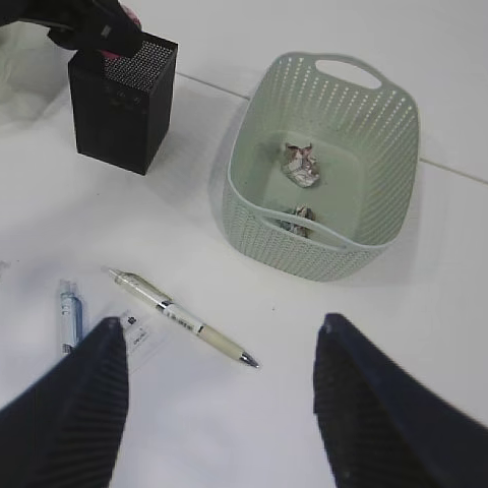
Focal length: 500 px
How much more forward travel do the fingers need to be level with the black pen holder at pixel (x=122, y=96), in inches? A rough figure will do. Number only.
13
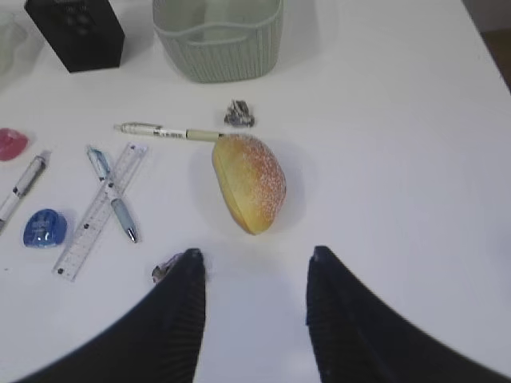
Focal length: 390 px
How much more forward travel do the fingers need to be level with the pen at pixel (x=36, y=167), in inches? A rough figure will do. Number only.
13
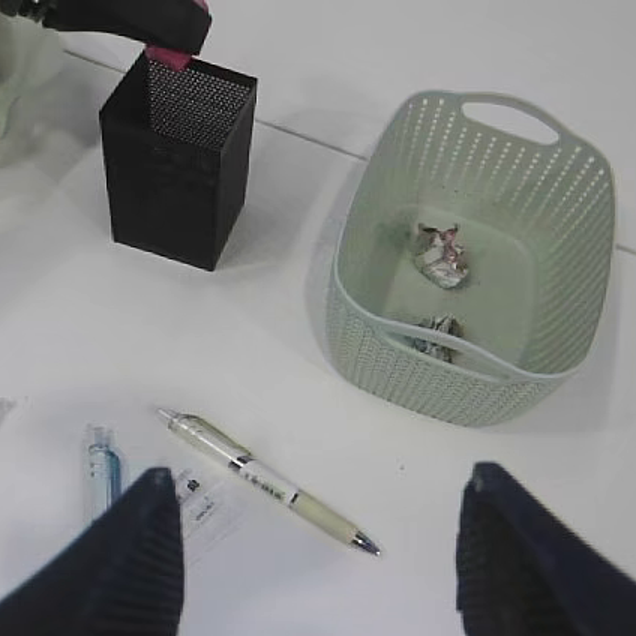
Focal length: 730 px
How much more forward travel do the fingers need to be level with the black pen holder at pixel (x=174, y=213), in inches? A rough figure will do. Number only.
14
